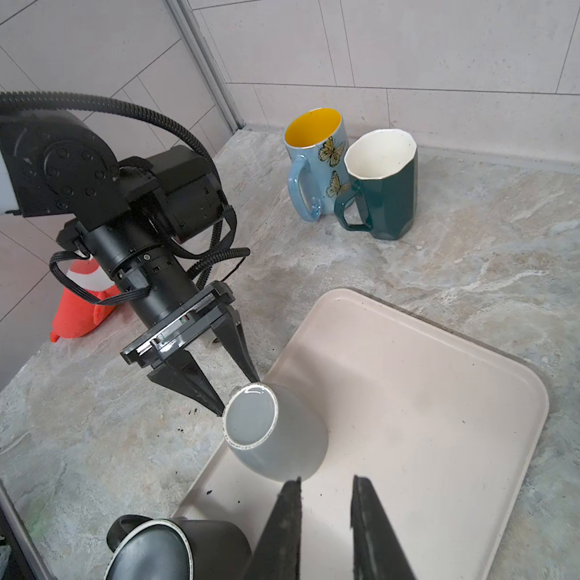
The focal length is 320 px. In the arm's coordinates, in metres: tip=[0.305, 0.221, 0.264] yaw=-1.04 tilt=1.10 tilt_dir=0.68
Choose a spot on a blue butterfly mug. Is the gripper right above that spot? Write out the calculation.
Blue butterfly mug: at (327, 143)
Going straight down, the gripper lands at: (400, 537)
Gap right in the image: about -0.027 m
Gap up in the image: about 0.401 m
Image right, in the arm's axes = (cos(yaw), sin(yaw)) = (cos(-1.04), sin(-1.04)) = (0.506, -0.862)
Image up, in the arm's axes = (-sin(yaw), cos(yaw)) = (0.862, 0.506)
Move = gap right * image right + gap up * image up = -0.027 * (0.506, -0.862) + 0.401 * (0.862, 0.506) = (0.332, 0.226) m
Goal = tip + move = (0.305, 0.221) + (0.332, 0.226) = (0.637, 0.447) m
Distance to move = sqrt(0.332^2 + 0.226^2) = 0.402 m
Lined up (within 0.02 m)? 0.402 >= 0.02, so no
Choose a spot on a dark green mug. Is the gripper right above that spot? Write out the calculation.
Dark green mug: at (382, 153)
Going straight down, the gripper lands at: (400, 537)
Gap right in the image: about 0.040 m, after correcting for the viewing angle (in raw pixels, the point is left of the landing spot)
Gap up in the image: about 0.376 m
Image right, in the arm's axes = (cos(yaw), sin(yaw)) = (cos(-1.04), sin(-1.04)) = (0.506, -0.862)
Image up, in the arm's axes = (-sin(yaw), cos(yaw)) = (0.862, 0.506)
Move = gap right * image right + gap up * image up = 0.040 * (0.506, -0.862) + 0.376 * (0.862, 0.506) = (0.344, 0.156) m
Goal = tip + move = (0.305, 0.221) + (0.344, 0.156) = (0.649, 0.377) m
Distance to move = sqrt(0.344^2 + 0.156^2) = 0.378 m
Lined up (within 0.02 m)? 0.378 >= 0.02, so no
